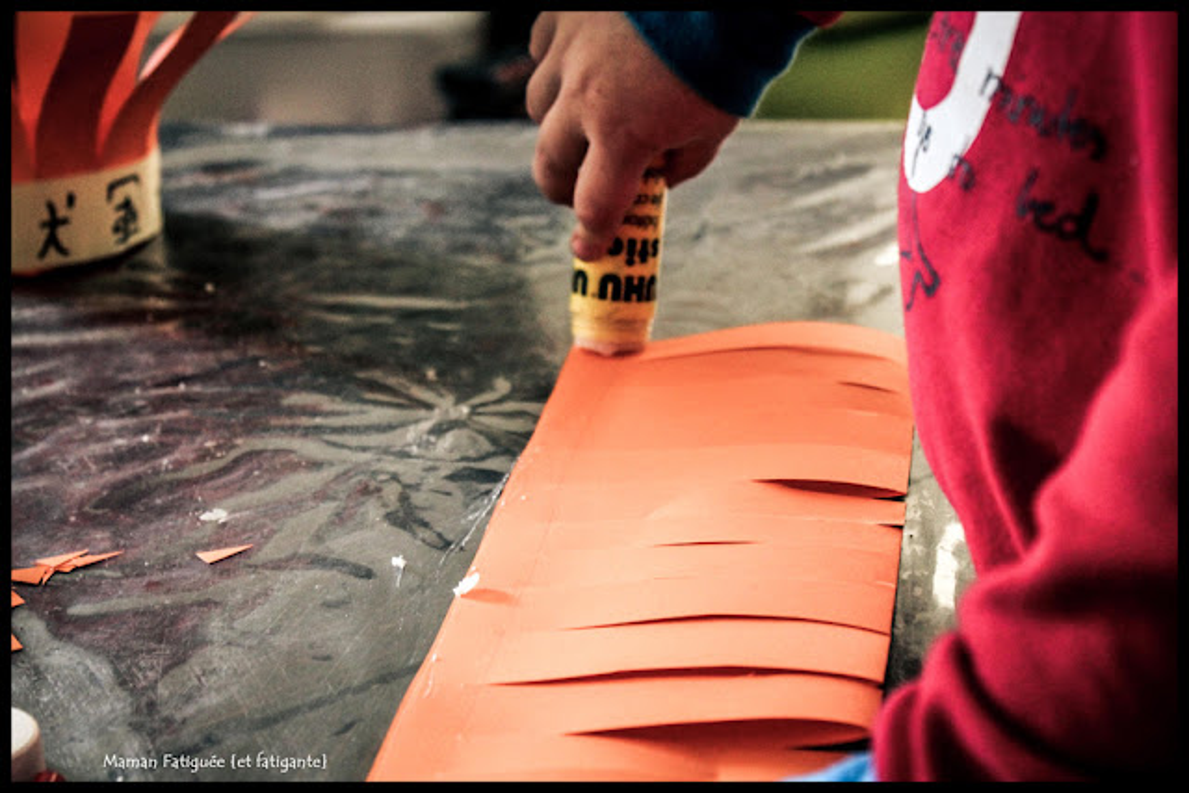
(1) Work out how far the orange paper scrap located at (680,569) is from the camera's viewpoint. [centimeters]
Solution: 40.6 cm
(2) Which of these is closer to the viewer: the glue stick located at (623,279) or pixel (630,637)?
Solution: pixel (630,637)
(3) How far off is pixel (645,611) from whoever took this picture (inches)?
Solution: 15.4 in
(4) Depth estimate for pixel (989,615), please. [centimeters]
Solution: 29.7 cm
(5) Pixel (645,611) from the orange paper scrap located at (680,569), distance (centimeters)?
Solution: 2.0 cm
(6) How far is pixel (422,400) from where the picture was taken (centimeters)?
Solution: 50.2 cm
